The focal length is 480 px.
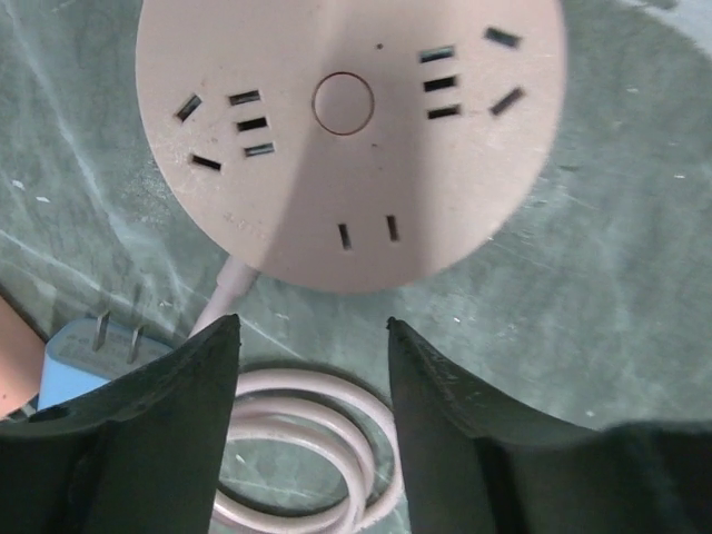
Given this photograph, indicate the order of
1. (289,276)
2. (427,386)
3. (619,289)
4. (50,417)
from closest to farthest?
(50,417), (427,386), (289,276), (619,289)

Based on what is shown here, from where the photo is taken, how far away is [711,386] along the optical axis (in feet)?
0.587

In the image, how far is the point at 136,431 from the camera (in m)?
0.067

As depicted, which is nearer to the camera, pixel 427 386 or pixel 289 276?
pixel 427 386

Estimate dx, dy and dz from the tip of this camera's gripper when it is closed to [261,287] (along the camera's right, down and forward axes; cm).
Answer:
(-2.0, -1.1, 2.0)

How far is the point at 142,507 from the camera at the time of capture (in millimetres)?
69

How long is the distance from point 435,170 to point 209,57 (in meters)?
0.060

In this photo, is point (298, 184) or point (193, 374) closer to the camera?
point (193, 374)

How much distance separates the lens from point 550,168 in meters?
0.147

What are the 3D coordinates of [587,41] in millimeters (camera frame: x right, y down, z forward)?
(62, -61, 132)

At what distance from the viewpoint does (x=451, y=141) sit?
0.116 metres

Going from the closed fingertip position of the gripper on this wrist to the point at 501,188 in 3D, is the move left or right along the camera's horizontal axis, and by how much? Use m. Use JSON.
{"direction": "right", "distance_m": 0.049}

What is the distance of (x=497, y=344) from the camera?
0.175 m

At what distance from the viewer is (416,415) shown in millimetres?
89

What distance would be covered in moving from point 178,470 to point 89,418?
2.1 cm

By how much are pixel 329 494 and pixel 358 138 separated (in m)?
0.165

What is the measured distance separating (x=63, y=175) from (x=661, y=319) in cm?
20.7

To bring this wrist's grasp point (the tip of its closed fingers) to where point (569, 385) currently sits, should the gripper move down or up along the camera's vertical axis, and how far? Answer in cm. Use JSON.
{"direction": "down", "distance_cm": 2.6}

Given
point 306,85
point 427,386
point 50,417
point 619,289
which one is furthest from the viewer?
point 619,289

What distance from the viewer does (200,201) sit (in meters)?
0.125

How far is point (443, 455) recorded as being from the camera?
6.8 cm

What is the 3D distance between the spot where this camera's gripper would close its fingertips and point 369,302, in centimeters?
2.8

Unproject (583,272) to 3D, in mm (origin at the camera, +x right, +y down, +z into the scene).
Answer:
(75, 2, 161)

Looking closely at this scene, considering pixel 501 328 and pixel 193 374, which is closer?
pixel 193 374

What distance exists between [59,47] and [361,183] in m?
0.100

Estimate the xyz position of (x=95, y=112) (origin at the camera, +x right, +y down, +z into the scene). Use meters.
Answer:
(-0.081, -0.048, 0.145)

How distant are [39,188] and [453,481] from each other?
16.1cm
